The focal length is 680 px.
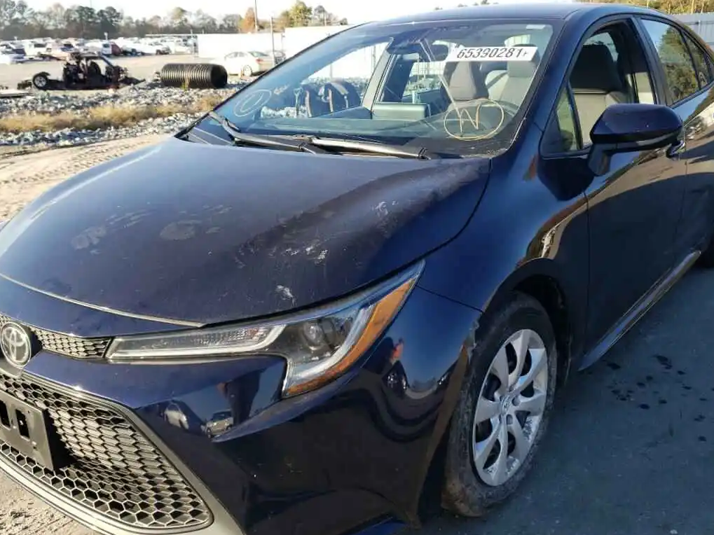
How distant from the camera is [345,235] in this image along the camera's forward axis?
1.96 meters

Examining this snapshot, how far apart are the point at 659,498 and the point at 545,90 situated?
1570 mm

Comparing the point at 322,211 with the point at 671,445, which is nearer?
the point at 322,211

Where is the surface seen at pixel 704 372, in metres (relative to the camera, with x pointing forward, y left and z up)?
(3.37, -1.72, -0.52)

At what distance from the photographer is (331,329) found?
1.75 metres

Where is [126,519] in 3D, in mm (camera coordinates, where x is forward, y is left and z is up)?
(1876, 642, -701)

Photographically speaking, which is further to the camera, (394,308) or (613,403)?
(613,403)

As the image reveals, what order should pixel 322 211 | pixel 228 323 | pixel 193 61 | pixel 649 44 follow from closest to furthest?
pixel 228 323, pixel 322 211, pixel 649 44, pixel 193 61

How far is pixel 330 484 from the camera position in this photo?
1767 millimetres

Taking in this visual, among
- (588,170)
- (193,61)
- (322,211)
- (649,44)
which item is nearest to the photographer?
(322,211)

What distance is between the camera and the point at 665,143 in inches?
112

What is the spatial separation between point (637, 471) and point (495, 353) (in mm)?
981

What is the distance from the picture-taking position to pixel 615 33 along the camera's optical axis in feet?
10.8

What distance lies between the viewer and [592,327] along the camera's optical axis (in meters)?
2.77

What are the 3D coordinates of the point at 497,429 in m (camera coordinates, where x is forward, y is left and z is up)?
(2.27, -0.47, -0.54)

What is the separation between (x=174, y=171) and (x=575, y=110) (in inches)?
63.6

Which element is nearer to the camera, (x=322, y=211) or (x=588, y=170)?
(x=322, y=211)

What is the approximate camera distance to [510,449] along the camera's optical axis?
94.4 inches

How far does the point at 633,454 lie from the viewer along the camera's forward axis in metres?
2.71

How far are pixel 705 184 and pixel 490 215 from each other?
2.39 m

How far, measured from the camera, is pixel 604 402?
311 centimetres

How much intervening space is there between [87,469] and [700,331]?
331cm

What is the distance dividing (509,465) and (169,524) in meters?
1.18
